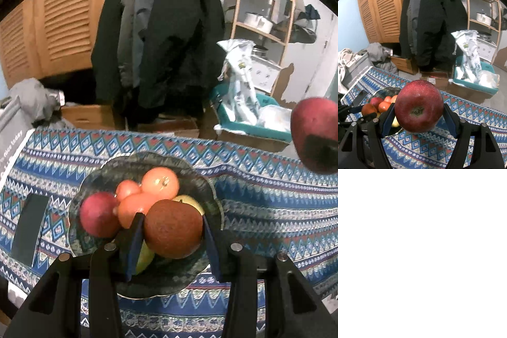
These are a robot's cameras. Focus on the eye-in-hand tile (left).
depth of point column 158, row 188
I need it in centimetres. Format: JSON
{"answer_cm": 24.8}
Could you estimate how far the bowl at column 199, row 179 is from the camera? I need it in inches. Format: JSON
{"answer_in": 10.4}
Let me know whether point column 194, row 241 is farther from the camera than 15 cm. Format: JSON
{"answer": false}
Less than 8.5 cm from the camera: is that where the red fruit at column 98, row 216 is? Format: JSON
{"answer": false}
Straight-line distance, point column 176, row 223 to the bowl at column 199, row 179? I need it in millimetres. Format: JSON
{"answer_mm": 175}
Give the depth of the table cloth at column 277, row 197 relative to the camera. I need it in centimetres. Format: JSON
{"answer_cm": 30.6}
